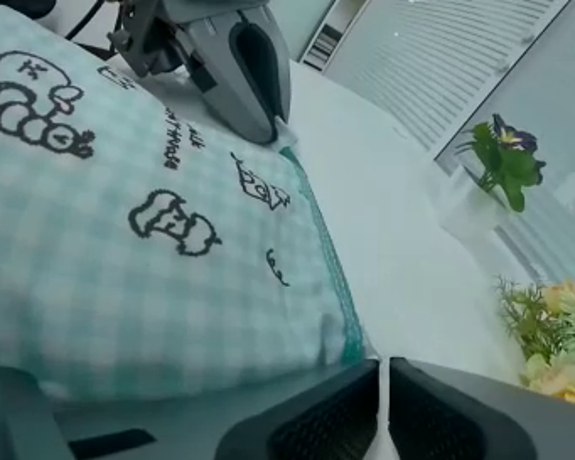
How far is the spot at [392, 353] from where the picture was taken? Reply in plain English.
From where the picture was taken, the spot at [392, 353] is about 0.115 meters away.

How far into the scene is the spot at [277, 44], counting from the camera? Reply in plain English.
Relative to the camera, the spot at [277, 44] sits at a depth of 0.203 meters.

what depth is the spot at [289, 140] at
Reply in plain English.
The camera's distance to the spot at [289, 140] comes out to 0.215 meters.

